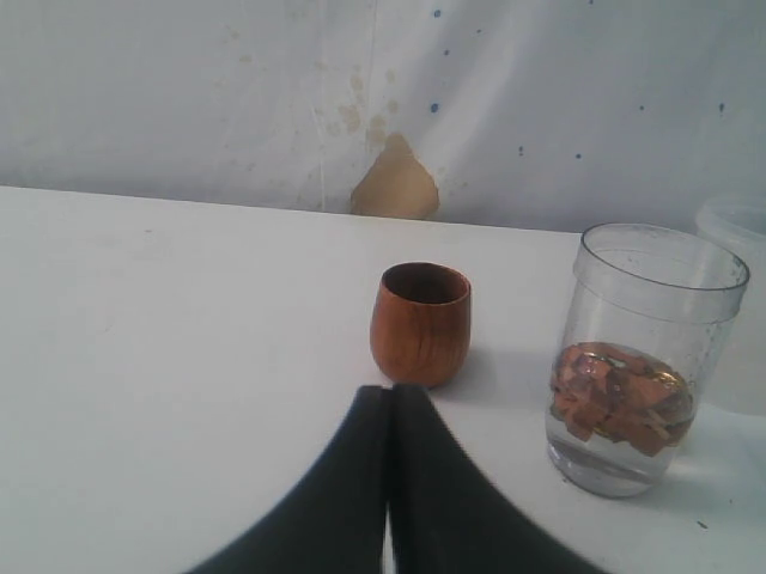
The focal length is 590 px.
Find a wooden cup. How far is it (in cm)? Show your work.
Position in the image: (421, 316)
Edge pixels: (372, 316), (469, 331)
Apparent size = √((469 − 372)² + (331 − 316)²) = 98 px
Actual size ≈ 7.0 cm
Depth = focal length × actual size / apparent size = 590 × 7.0 / 98 = 42.1 cm
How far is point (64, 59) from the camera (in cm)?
70.8
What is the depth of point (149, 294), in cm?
52.9
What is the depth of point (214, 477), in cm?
34.4
